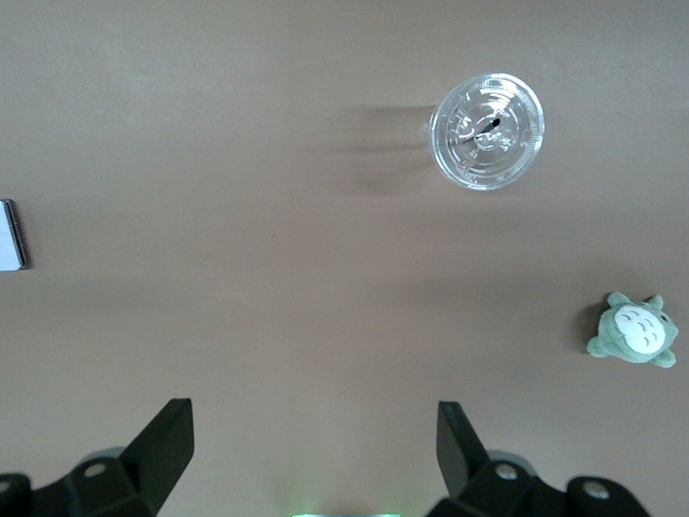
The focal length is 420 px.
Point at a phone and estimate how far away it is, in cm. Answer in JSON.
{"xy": [13, 259], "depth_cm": 50.5}
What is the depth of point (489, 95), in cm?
35.3
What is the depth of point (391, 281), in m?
0.551
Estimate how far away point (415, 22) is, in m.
0.459
